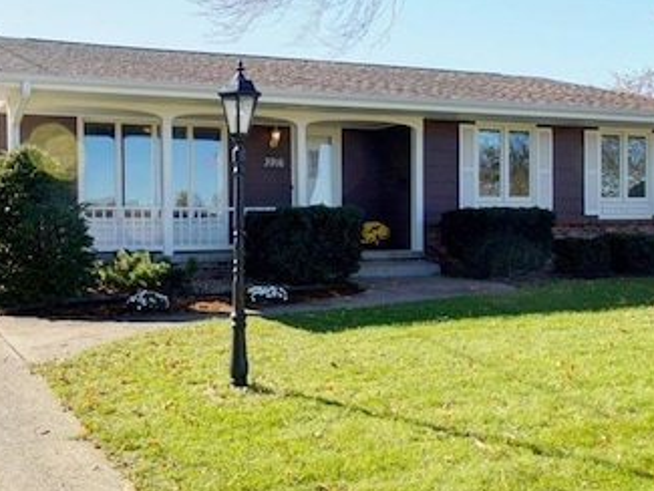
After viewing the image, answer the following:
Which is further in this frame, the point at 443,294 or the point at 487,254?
the point at 487,254

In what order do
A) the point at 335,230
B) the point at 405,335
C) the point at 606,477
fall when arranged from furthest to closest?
the point at 335,230, the point at 405,335, the point at 606,477

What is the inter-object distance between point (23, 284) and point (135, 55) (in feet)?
19.7

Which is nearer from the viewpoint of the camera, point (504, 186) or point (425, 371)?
point (425, 371)

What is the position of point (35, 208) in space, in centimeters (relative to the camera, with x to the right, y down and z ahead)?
(-370, -48, 982)

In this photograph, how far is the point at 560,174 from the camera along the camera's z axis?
1540 centimetres

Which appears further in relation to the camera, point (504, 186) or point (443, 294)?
point (504, 186)

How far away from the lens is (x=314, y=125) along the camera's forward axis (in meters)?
14.7

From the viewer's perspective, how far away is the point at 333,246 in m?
11.5

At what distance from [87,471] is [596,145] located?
44.7ft

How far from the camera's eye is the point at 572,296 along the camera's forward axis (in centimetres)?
1059

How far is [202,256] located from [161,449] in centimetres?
823

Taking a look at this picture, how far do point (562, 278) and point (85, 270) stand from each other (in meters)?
7.99

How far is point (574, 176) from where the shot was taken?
1553 cm

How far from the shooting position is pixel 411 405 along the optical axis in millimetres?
5432

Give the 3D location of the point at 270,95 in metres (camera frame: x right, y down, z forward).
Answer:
(-0.88, -2.35, 11.99)

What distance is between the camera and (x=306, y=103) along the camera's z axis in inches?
488

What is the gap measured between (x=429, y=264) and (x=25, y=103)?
7.24 meters

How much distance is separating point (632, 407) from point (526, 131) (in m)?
10.5

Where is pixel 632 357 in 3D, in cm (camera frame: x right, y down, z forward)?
(263, 95, 676)

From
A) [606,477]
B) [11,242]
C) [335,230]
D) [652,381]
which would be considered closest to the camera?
[606,477]

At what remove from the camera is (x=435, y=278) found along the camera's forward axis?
513 inches

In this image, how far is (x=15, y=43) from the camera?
45.9 feet
